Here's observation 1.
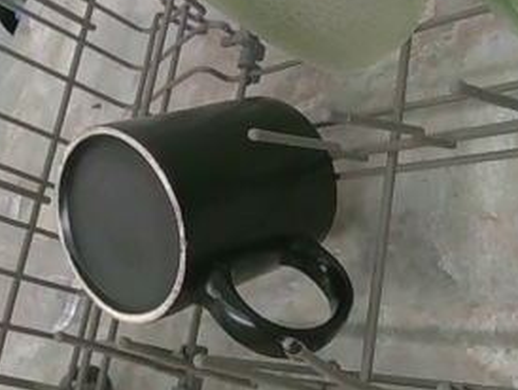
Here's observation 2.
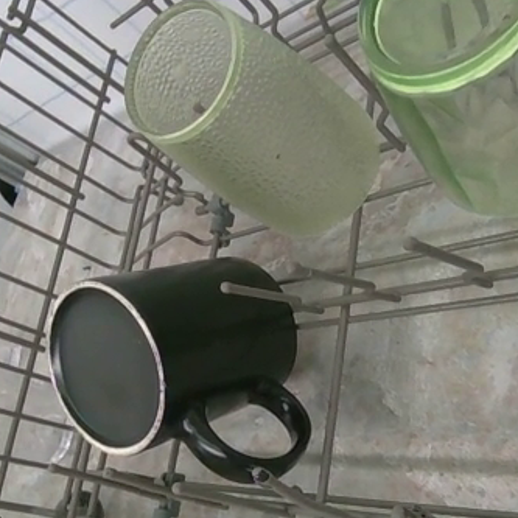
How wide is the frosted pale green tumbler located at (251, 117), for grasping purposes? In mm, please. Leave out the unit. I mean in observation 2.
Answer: 69
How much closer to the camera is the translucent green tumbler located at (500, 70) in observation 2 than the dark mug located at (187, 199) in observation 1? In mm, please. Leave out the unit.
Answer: 88
